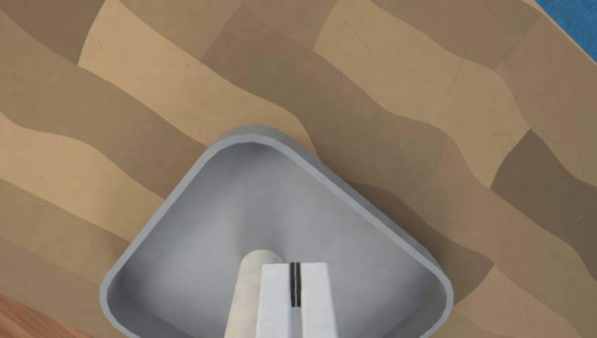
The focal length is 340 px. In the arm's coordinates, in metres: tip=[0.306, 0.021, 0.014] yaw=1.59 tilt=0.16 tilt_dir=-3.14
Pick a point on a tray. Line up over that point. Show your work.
Tray: pixel (284, 223)
Going straight down, the gripper lands at: (293, 212)
Error right in the image ≈ -0.006 m
Error up in the image ≈ -0.008 m
Image right, in the arm's axes = (cos(yaw), sin(yaw)) = (cos(1.59), sin(1.59)) = (-0.019, 1.000)
Image up, in the arm's axes = (-sin(yaw), cos(yaw)) = (-1.000, -0.019)
Move = error right × image right + error up × image up = -0.006 × (-0.019, 1.000) + (-0.008) × (-1.000, -0.019) = (0.008, -0.006) m
Target = tip + move = (0.306, 0.021) + (0.008, -0.006) = (0.314, 0.015) m
Length of the move = √(0.008² + (-0.006)²) = 0.010 m
Lined up before the move (within 0.02 m)? 0.010 < 0.02, so yes
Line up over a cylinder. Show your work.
Cylinder: pixel (248, 294)
Going straight down, the gripper lands at: (293, 212)
Error right in the image ≈ -0.026 m
Error up in the image ≈ -0.028 m
Image right, in the arm's axes = (cos(yaw), sin(yaw)) = (cos(1.59), sin(1.59)) = (-0.019, 1.000)
Image up, in the arm's axes = (-sin(yaw), cos(yaw)) = (-1.000, -0.019)
Move = error right × image right + error up × image up = -0.026 × (-0.019, 1.000) + (-0.028) × (-1.000, -0.019) = (0.028, -0.025) m
Target = tip + move = (0.306, 0.021) + (0.028, -0.025) = (0.334, -0.004) m
Length of the move = √(0.028² + (-0.025)²) = 0.038 m
Lined up before the move (within 0.02 m)? 0.038 ≥ 0.02, so no
